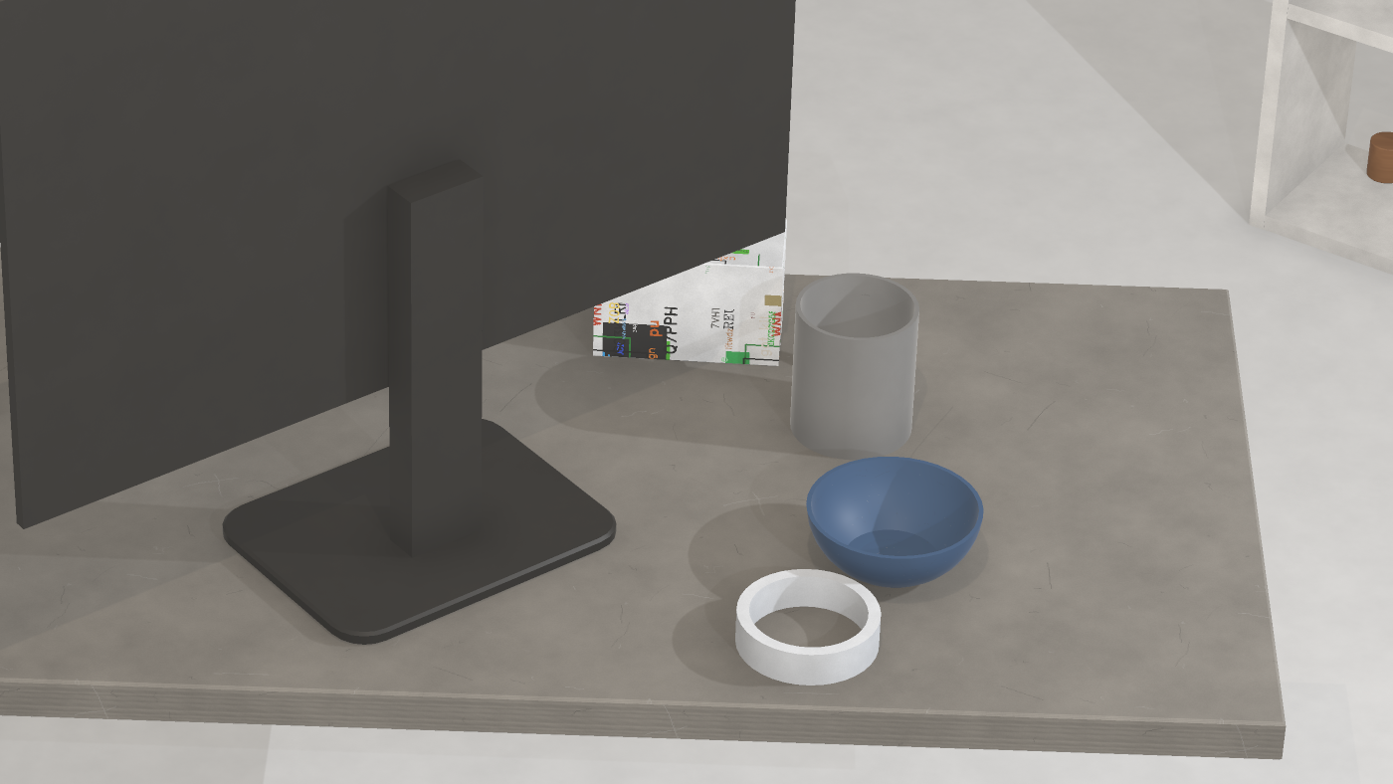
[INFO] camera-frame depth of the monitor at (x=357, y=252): 3.07 m
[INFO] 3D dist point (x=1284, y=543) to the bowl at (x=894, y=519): 1.23 m
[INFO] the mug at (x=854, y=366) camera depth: 3.28 m
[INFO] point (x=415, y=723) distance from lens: 3.11 m
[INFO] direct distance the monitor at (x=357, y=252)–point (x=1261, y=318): 1.80 m
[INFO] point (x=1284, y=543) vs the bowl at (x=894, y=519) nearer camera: the bowl at (x=894, y=519)
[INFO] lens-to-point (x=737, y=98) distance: 3.23 m
